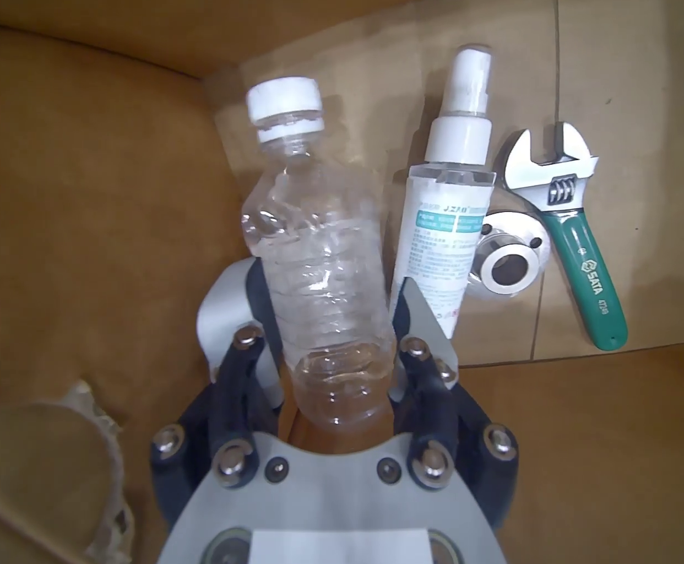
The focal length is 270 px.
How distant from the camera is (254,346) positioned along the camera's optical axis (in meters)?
0.088

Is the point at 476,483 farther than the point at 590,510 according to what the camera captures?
No

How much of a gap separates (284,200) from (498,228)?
11.7 centimetres

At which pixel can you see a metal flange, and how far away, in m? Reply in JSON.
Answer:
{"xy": [507, 263], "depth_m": 0.150}

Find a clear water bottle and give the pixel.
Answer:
(317, 233)

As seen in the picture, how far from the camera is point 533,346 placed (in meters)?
0.187

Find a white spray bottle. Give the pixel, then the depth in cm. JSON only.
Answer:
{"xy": [449, 222], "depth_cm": 11.9}

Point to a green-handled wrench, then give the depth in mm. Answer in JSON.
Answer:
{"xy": [570, 222], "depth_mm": 136}

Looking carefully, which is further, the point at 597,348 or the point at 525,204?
the point at 597,348

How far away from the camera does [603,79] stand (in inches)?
4.51

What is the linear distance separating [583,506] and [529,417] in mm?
51

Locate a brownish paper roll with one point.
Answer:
(53, 476)

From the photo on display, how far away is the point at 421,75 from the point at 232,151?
11.4 cm

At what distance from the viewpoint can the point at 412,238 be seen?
0.132m

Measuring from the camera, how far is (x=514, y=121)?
13.0cm

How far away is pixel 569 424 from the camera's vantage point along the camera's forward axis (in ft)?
0.470

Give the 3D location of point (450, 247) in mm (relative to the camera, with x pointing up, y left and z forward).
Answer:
(16, -51, 124)

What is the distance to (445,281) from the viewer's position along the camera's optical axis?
0.132 metres

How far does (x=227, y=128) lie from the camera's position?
15.3 cm

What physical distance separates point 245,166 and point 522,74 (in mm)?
155

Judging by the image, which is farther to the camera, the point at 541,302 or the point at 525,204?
the point at 541,302

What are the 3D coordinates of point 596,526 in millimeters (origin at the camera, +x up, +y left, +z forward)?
(-108, -113, 100)
